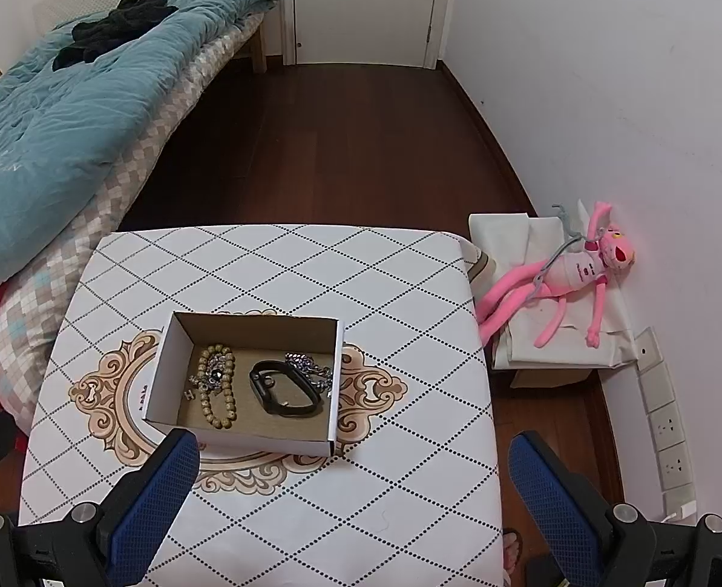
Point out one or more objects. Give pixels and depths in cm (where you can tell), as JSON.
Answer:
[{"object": "open cardboard box", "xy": [162, 362], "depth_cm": 32.4}, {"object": "small table", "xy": [295, 549], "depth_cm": 28.8}, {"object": "silver chain", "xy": [310, 366]}, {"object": "black watch band", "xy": [287, 392]}, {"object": "beige bead bracelet", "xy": [219, 398]}, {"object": "pink plush toy", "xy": [567, 283], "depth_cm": 76.5}]

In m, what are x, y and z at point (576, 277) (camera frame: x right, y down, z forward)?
(0.487, -0.046, 0.746)

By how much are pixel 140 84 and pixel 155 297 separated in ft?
1.780

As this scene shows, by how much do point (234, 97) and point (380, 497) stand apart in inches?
77.47

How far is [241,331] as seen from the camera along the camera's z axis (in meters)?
0.376

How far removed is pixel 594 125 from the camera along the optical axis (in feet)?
2.512

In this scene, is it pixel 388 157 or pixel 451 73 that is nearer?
pixel 388 157

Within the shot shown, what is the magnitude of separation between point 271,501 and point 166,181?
1.332 metres

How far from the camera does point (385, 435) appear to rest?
36.2 cm

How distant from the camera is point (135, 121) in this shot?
0.594 metres

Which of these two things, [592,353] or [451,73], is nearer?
[592,353]

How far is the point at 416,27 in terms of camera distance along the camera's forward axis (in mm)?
1790

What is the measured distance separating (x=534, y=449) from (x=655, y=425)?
2.594 feet

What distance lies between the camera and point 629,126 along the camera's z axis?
2.077 feet

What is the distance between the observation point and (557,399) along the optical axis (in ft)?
2.783

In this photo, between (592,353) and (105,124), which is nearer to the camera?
(105,124)

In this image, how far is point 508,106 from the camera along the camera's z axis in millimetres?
1256

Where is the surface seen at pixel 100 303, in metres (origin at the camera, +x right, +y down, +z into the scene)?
(-0.364, 0.006, 0.432)
